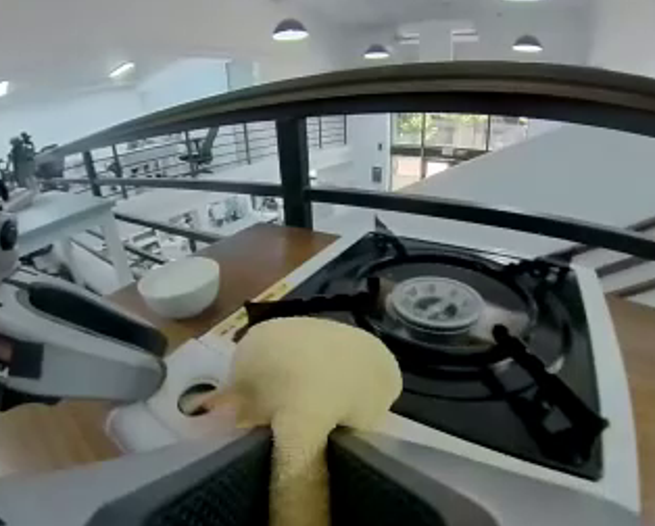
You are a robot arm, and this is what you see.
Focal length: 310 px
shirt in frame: no
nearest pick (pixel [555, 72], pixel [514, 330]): pixel [514, 330]
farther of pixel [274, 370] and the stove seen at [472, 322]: stove seen at [472, 322]
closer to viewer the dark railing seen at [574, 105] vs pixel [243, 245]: dark railing seen at [574, 105]
